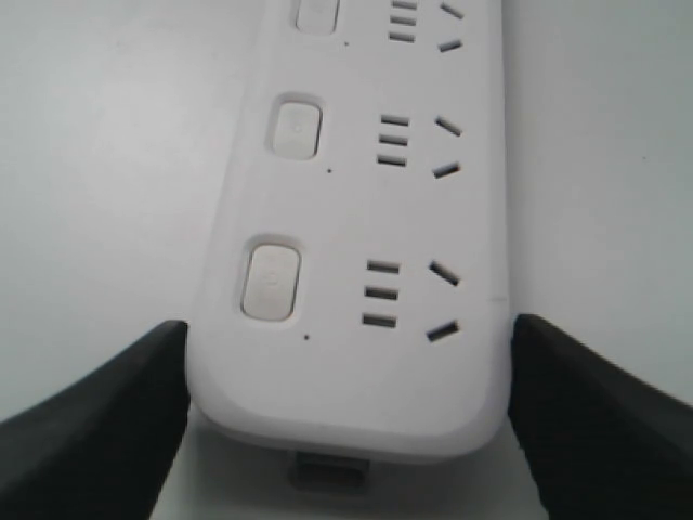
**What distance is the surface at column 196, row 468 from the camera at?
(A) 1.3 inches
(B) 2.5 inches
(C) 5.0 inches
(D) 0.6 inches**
C

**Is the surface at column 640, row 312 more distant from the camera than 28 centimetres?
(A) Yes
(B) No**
B

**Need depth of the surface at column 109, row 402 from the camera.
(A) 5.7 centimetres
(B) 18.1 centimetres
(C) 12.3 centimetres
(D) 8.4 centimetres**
D

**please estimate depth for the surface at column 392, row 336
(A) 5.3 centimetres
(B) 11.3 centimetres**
B

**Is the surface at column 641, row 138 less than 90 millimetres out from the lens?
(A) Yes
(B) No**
B

